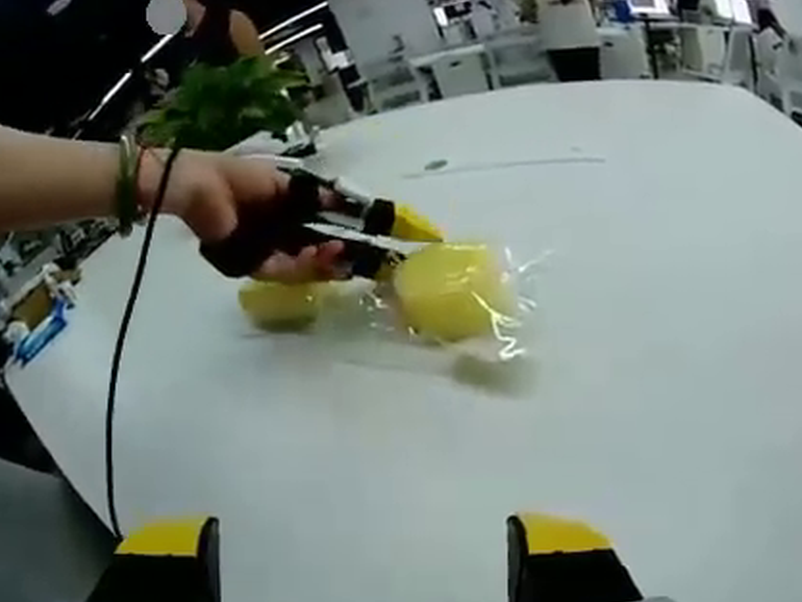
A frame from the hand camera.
The side of the image the green plant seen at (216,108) must move toward to reach the round yellow sample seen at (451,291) is the right.
Looking at the image, the green plant is positioned relative to the round yellow sample in this vertical direction: up.
Compared with the round yellow sample, the green plant is, in distance from the camera, farther.
